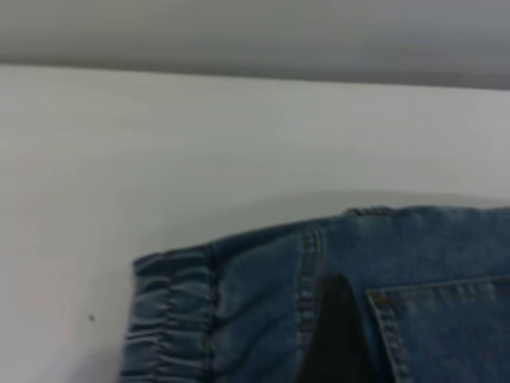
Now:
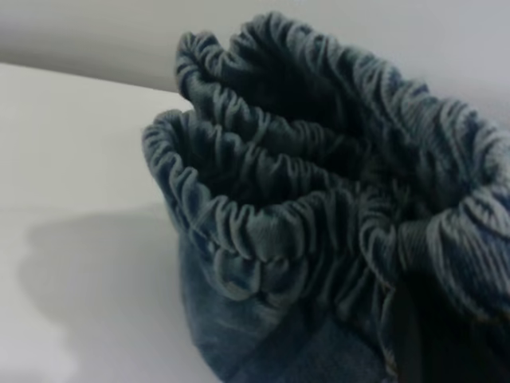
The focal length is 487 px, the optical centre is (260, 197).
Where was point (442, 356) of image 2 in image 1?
on the gripper
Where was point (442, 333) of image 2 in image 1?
on the gripper
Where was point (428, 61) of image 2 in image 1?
out of view
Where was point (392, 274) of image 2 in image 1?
moved
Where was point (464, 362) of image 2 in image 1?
on the gripper
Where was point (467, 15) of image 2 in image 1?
out of view
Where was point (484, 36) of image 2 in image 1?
out of view
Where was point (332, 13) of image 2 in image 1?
out of view
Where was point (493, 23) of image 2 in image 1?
out of view
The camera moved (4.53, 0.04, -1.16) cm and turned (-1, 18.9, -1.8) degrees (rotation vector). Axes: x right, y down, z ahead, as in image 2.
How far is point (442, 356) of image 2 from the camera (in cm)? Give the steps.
Match in image 1: it moves with the camera, so can't triangulate
Estimated depth ≈ 8.9 cm
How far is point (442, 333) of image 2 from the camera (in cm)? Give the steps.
Match in image 1: it moves with the camera, so can't triangulate
Estimated depth ≈ 9.7 cm
